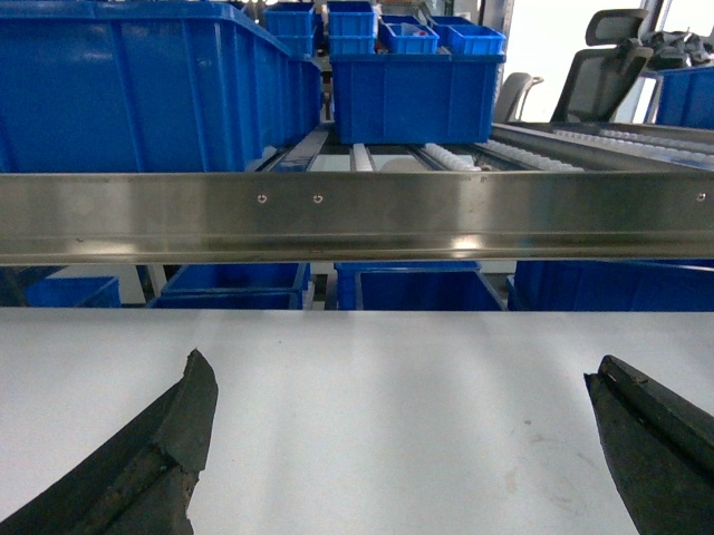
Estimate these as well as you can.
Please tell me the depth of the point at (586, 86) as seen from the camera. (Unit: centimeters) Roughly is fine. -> 208 centimeters
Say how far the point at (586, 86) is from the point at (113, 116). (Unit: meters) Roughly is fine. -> 2.18 meters
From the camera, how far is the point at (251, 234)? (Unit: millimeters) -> 483 millimeters
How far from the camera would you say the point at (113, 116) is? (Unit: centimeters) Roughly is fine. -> 44 centimeters
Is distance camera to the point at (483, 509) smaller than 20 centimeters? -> no
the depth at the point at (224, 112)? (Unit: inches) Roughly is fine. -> 18 inches
